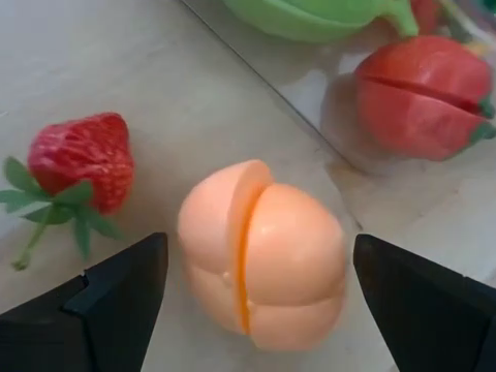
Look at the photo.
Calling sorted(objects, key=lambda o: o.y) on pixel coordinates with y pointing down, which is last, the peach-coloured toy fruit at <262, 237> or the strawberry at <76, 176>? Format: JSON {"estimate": "the peach-coloured toy fruit"}
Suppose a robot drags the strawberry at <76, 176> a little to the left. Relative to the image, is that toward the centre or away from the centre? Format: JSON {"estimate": "away from the centre"}
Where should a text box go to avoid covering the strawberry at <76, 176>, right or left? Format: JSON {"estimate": "right"}
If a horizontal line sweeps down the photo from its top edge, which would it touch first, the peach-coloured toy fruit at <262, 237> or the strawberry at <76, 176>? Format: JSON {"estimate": "the strawberry"}
